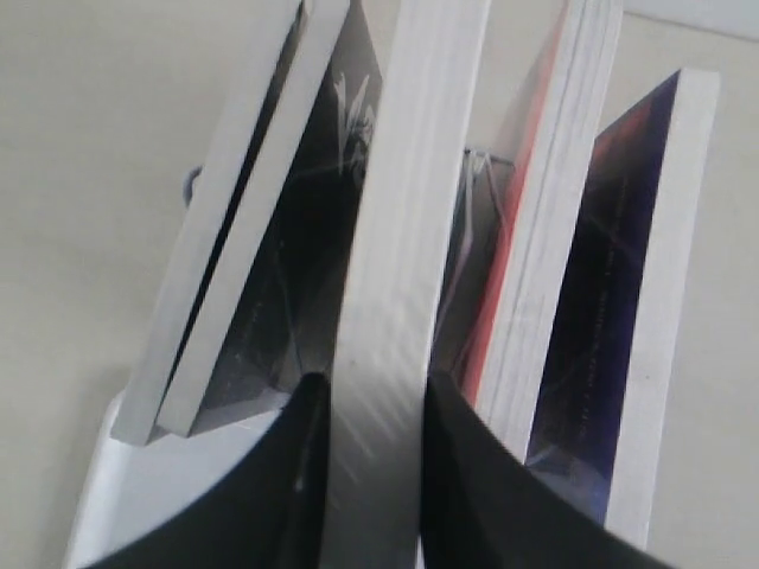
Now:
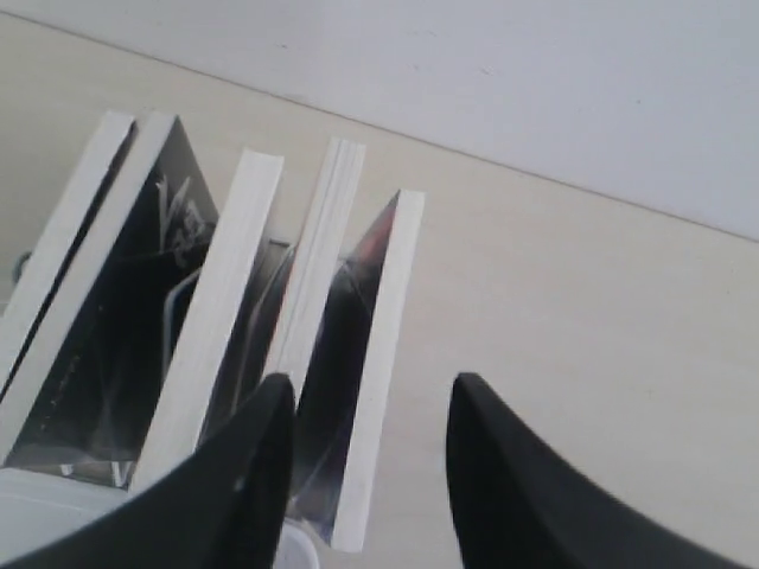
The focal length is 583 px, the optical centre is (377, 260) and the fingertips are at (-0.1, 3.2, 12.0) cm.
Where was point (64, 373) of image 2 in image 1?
[247, 324]
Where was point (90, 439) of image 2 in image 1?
[280, 372]
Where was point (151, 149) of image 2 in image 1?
[327, 37]
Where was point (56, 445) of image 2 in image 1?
[243, 400]
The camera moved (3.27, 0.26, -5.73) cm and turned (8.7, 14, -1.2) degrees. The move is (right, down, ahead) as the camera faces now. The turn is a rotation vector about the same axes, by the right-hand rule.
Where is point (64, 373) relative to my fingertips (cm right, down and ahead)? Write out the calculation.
Same point in image 1: (247, 324)
Lens distortion: small
Corrected for the turn = (247, 324) rotated by (-8.7, -14, 1.2) degrees = (76, 422)
Shift in y = 422 − 373 = 49 px
Pixels from centre = 422 − 260 = 162 px
Depth = (focal length × move down − pixels from centre × move ahead) / shift = (583 × 0.26 − 162 × (-5.73)) / 49 = (151.58 − (-928.26)) / 49 = 1079.84 / 49 = 22.0 cm
Right of the camera = (x − centre x) × depth / focal length = (64 − 377) × 22.0 / 583 = -11.8 cm
Down from the camera = (y − centre y) × depth / focal length = (373 − 260) × 22.0 / 583 = 4.3 cm
Offset = (right, down, depth) − fingertips = (-11.8, 4.3, 22.0) − (-0.1, 3.2, 12.0) = (-11.7, 1.1, 10.0) cm
Between the fingers? no
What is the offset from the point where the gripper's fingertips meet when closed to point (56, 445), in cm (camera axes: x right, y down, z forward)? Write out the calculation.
Same point in image 1: (243, 400)
Lens distortion: small
Corrected for the turn = (243, 400) rotated by (-8.7, -14, 1.2) degrees = (64, 512)
Shift in y = 512 − 445 = 67 px
Pixels from centre = 512 − 260 = 252 px
Depth = (focal length × move down − pixels from centre × move ahead) / shift = (583 × 0.26 − 252 × (-5.73)) / 67 = (151.58 − (-1443.96)) / 67 = 1595.54 / 67 = 23.8 cm
Right of the camera ≈ -13.0 cm
Down from the camera ≈ 7.4 cm
Offset = (right, down, depth) − fingertips = (-13.0, 7.4, 23.8) − (-0.1, 3.2, 12.0) = (-12.9, 4.2, 11.8) cm
Between the fingers? no
